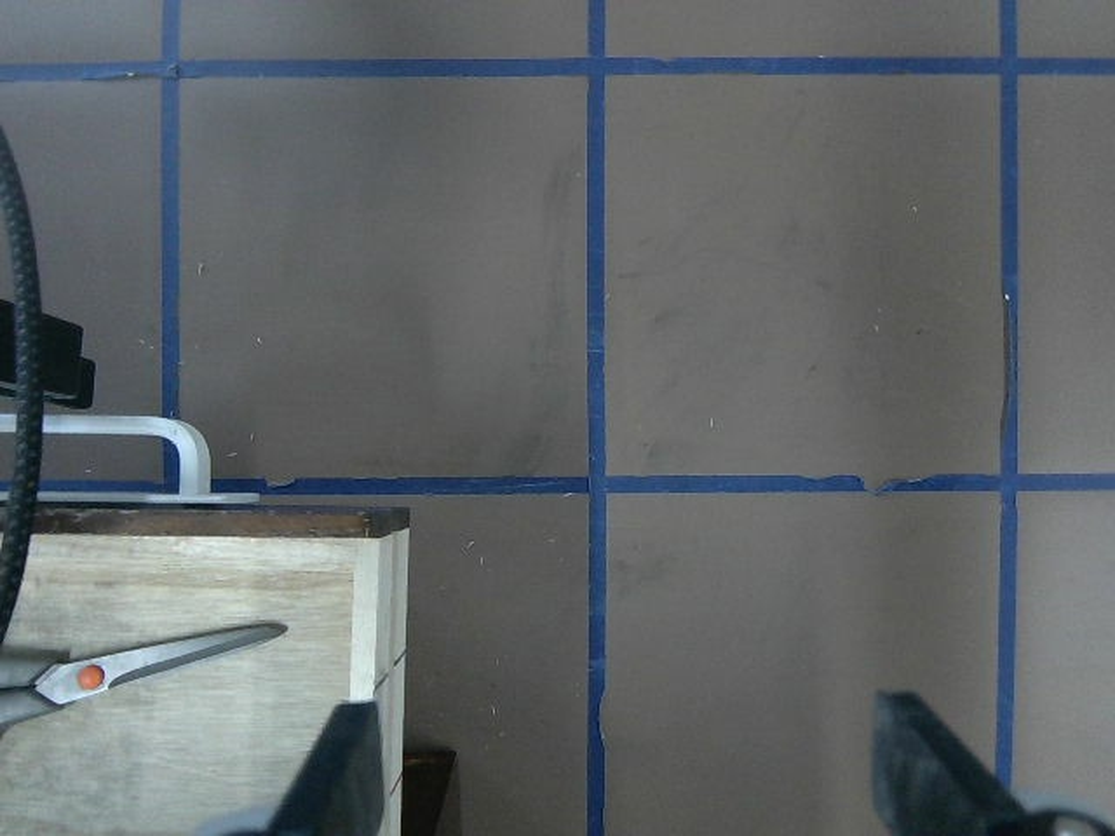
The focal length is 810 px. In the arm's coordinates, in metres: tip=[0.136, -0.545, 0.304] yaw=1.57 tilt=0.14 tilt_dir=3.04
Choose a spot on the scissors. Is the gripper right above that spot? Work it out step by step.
Scissors: pixel (40, 683)
Going straight down, the gripper lands at: (580, 540)
Gap right in the image ≈ -0.234 m
Gap up in the image ≈ -0.042 m
Image right, in the arm's axes = (cos(yaw), sin(yaw)) = (cos(1.57), sin(1.57)) = (0.001, 1.000)
Image up, in the arm's axes = (-sin(yaw), cos(yaw)) = (-1.000, 0.001)
Move = gap right * image right + gap up * image up = -0.234 * (0.001, 1.000) + (-0.042) * (-1.000, 0.001) = (0.042, -0.234) m
Target = tip + move = (0.136, -0.545) + (0.042, -0.234) = (0.178, -0.779) m
Length of the move = sqrt(0.042^2 + (-0.234)^2) = 0.238 m
Lined up (within 0.02 m)? 0.238 >= 0.02, so no
